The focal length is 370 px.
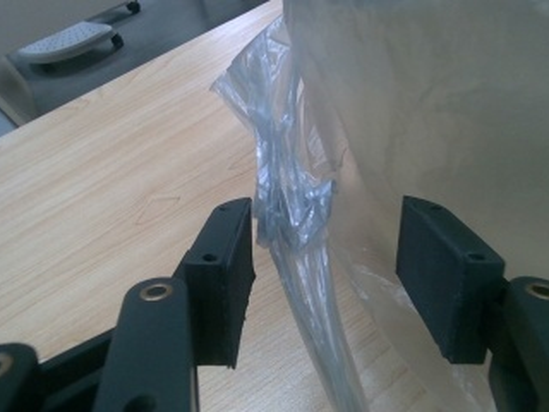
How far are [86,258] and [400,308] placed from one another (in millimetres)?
184

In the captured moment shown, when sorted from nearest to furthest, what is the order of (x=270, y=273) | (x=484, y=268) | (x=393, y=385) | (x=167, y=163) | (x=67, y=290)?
(x=484, y=268) → (x=393, y=385) → (x=270, y=273) → (x=67, y=290) → (x=167, y=163)

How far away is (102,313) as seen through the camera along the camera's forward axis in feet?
0.67

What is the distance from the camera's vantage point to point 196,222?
0.754 ft

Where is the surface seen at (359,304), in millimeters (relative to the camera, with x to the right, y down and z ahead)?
(41, 47, 177)

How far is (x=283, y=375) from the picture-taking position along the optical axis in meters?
0.17

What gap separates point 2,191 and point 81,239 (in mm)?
101

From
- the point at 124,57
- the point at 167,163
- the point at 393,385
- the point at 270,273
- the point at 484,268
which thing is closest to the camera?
the point at 484,268

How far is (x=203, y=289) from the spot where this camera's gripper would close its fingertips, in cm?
5.0

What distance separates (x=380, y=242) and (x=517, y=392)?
0.14 metres

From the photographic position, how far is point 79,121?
12.88 inches

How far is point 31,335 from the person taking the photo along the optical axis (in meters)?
0.20

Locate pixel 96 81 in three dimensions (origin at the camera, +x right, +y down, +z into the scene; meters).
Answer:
(-0.738, -0.519, 1.575)

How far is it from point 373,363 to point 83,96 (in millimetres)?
337

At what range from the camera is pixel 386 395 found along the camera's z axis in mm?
151

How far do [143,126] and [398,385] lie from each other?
0.26 metres

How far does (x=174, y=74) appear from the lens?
342mm

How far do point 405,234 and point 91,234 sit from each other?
0.21 m

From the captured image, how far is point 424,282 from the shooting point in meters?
0.09

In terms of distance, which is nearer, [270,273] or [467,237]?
[467,237]

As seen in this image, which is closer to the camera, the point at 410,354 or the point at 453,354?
the point at 453,354

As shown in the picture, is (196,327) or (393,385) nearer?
(196,327)

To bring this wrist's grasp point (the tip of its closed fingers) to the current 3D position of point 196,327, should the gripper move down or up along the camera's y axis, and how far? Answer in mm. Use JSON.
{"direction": "down", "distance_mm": 17}

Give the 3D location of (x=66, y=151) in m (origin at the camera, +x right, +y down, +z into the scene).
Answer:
(-0.166, -0.043, 0.303)

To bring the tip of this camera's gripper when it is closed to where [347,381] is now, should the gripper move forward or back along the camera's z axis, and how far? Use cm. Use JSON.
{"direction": "forward", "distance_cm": 4.5}

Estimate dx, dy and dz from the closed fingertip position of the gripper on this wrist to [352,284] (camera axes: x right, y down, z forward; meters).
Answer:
(0.025, 0.031, 0.071)

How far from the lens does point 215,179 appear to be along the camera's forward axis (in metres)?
0.25
